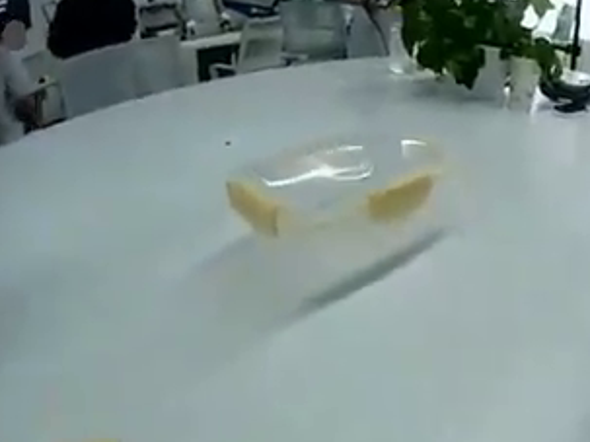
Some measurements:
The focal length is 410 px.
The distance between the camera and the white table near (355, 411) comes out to 8.1 inches.
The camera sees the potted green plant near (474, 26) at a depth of 28.9 inches.
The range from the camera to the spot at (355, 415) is 8.1 inches.
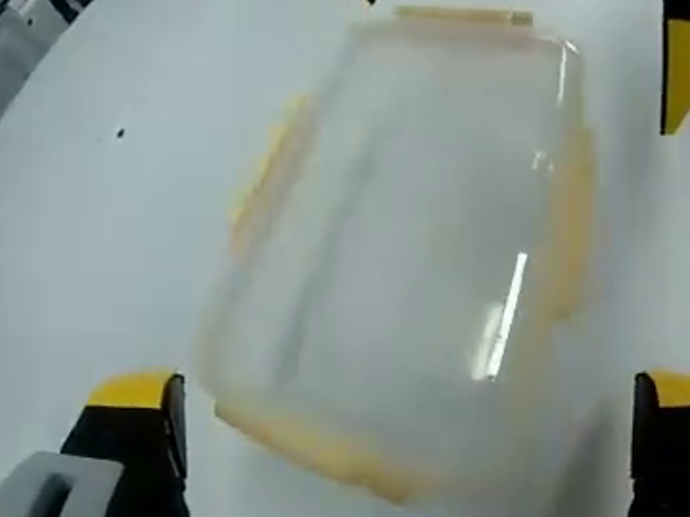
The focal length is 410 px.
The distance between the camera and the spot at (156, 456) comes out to 3.0 inches.
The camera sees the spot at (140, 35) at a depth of 18.6 inches.
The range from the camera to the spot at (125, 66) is 17.5 inches.
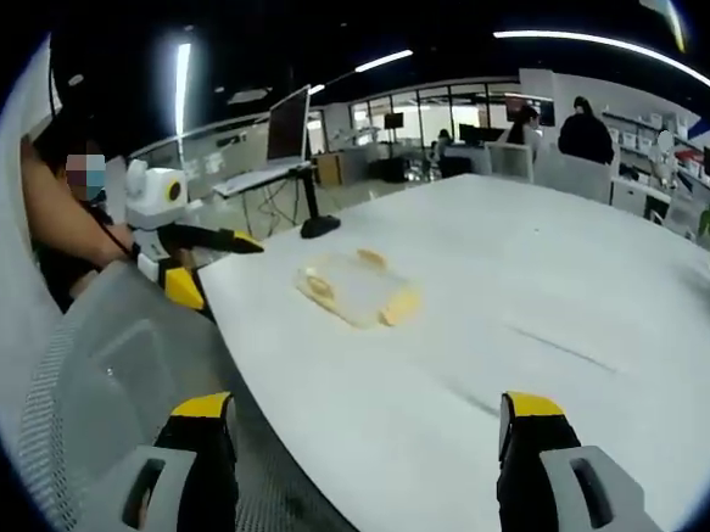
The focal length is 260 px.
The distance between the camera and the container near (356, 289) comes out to 14.3 inches.
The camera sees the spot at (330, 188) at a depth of 202.3 inches.
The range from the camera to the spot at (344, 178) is 200.8 inches.
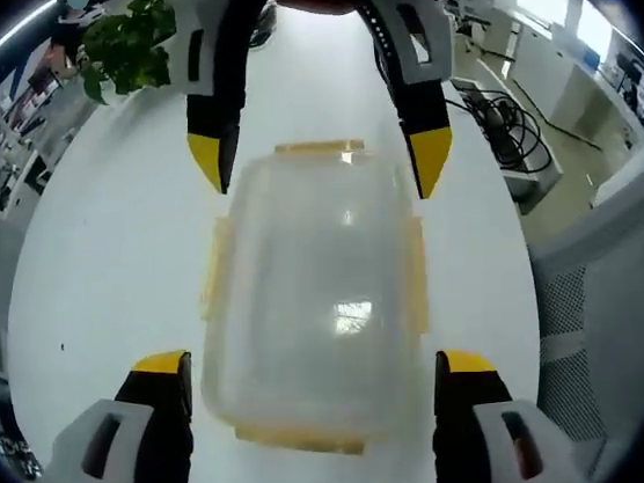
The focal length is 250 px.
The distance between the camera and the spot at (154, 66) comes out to 12.3 inches.
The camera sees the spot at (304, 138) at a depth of 10.6 inches.
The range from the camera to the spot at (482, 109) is 15.4 inches.
